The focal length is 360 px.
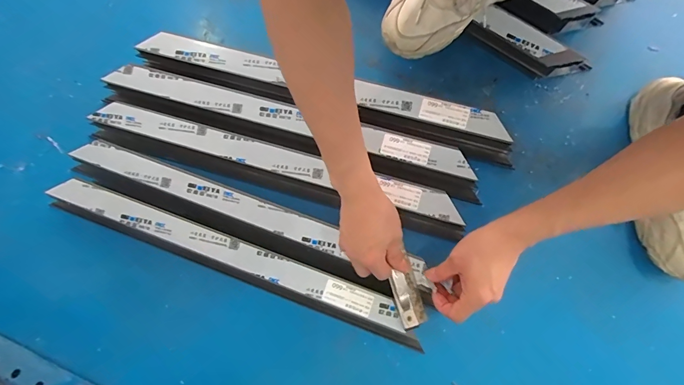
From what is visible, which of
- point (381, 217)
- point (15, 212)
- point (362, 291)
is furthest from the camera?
point (15, 212)

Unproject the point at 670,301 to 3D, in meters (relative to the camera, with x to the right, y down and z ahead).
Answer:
(0.497, 0.165, 0.552)

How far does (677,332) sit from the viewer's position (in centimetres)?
54.7

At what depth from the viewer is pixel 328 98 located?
1.206ft

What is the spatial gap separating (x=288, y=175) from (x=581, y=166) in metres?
0.446

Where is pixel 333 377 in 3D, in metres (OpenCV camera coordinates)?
(-0.013, 0.274, 0.539)

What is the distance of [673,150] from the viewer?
31.6 centimetres

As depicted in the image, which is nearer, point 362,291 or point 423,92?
point 362,291

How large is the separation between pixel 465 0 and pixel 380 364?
524 mm

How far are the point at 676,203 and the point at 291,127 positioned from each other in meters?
0.452

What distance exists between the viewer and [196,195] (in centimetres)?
55.1

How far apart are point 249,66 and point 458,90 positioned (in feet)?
1.097

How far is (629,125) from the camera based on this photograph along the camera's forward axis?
562mm

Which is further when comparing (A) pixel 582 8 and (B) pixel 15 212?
(B) pixel 15 212

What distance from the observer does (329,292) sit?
1.699 feet

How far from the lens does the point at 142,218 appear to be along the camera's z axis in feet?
1.799

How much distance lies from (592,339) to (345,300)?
0.374 m

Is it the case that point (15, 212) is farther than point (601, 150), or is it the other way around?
point (15, 212)

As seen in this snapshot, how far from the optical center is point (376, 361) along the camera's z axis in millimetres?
539

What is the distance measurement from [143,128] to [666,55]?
2.740 ft

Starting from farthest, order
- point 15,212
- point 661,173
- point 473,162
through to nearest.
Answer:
point 15,212
point 473,162
point 661,173

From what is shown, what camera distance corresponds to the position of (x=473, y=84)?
0.590 m

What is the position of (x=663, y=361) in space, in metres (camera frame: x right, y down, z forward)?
(0.478, 0.251, 0.542)
